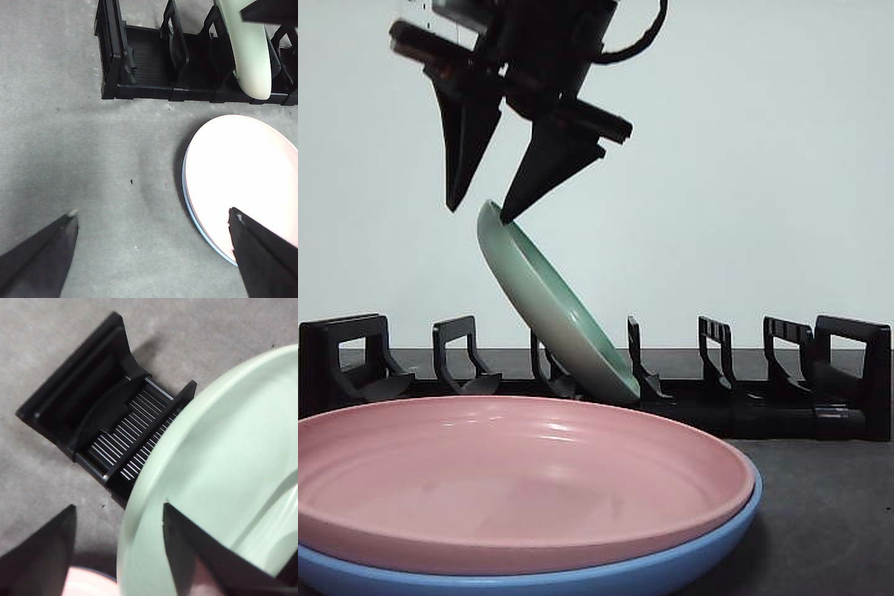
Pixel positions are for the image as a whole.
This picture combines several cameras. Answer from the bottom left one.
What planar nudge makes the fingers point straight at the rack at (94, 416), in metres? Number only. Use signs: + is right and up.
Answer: (-0.023, 0.002)
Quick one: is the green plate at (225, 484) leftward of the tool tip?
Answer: No
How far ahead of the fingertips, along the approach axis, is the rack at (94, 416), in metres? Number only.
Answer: 0.155
